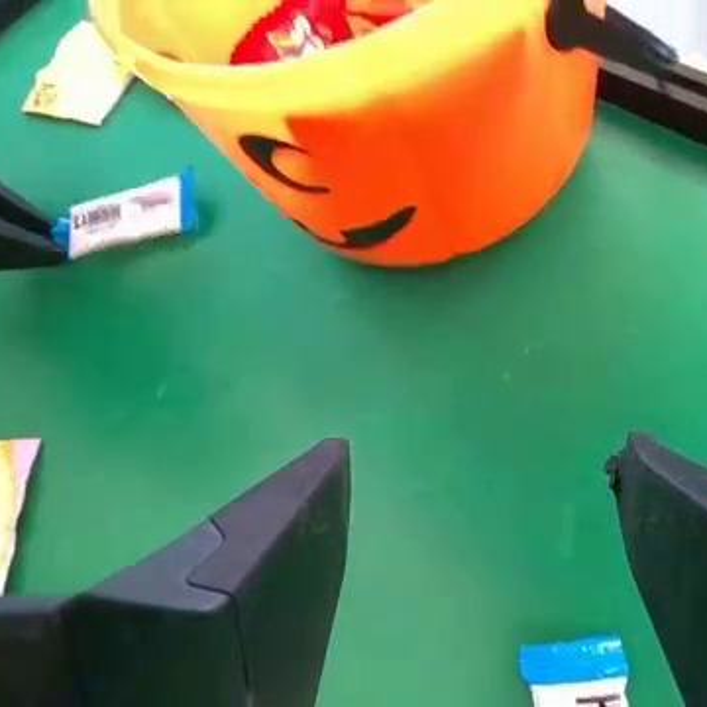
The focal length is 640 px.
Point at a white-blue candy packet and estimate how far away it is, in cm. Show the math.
Position in the image: (572, 670)
Edges: (521, 670), (627, 670)
Size in the image = 627 − 521 = 106 px
True size ≈ 3.3 cm
Distance = focal length × true size / size in the image = 640 × 3.3 / 106 = 19.9 cm
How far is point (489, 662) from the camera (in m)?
0.217
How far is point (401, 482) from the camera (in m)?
0.252
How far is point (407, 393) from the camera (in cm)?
26.8
